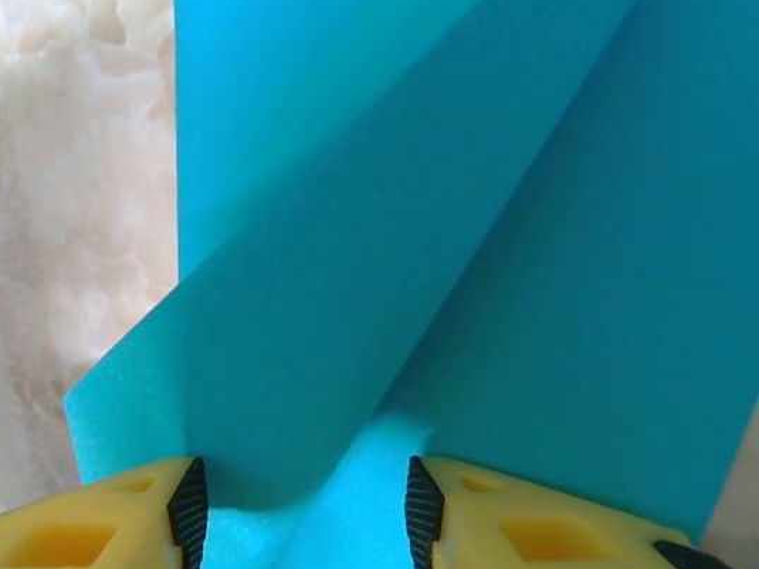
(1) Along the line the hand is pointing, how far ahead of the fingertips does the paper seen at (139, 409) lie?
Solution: 0.013 m
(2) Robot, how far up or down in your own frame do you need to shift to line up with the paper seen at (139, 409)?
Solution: 0.005 m up
